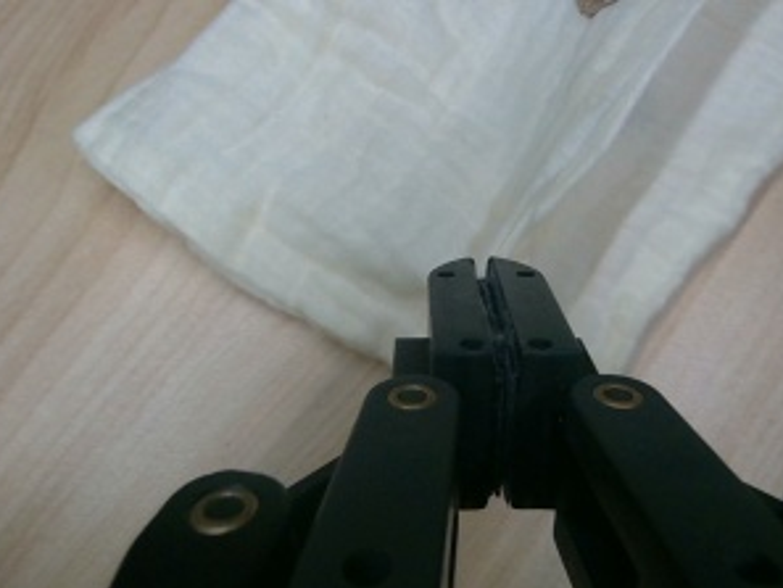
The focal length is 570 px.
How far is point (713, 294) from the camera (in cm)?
14.5
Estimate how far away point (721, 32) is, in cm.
16.3
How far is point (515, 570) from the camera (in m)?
0.129
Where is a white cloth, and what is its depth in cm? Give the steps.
Location: (367, 138)
Edge pixels: (117, 184), (757, 184)
Size in pixels = 757 - 117 = 640 px
Real size: about 17.2 cm
Distance = focal length * real size / size in pixels = 570 * 17.2 / 640 = 15.3 cm
